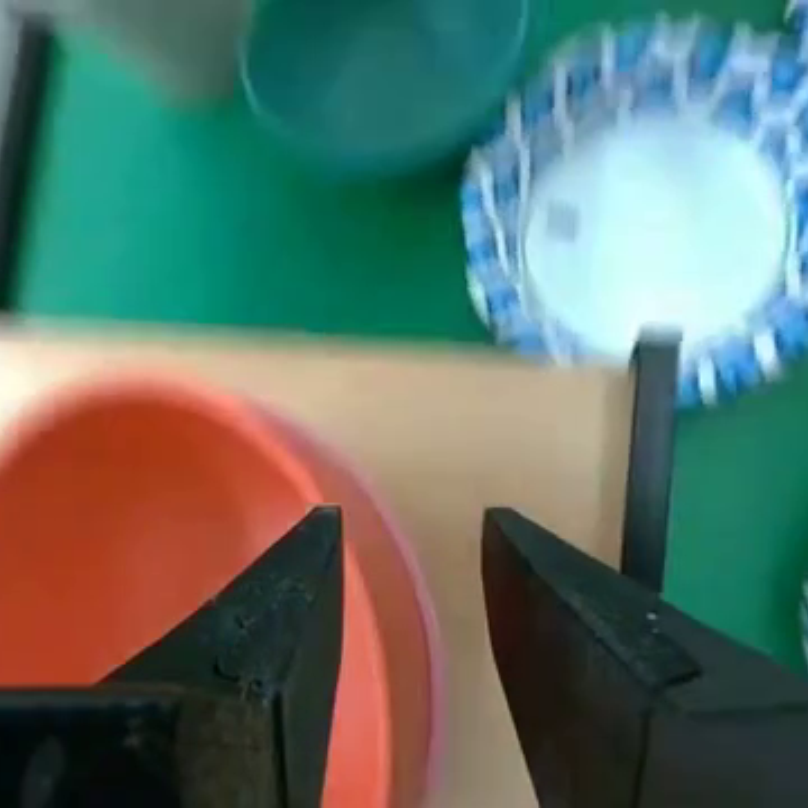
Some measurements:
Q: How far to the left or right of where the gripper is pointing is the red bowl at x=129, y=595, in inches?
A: 3.4 to the left
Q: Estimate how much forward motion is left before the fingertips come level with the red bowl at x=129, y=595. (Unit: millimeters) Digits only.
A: 118
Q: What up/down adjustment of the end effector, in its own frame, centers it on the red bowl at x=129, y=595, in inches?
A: 3.6 down
